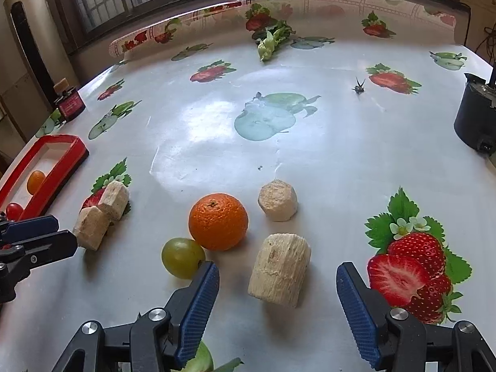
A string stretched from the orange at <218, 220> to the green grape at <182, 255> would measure 29 mm.
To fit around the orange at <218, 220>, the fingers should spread 35 mm.
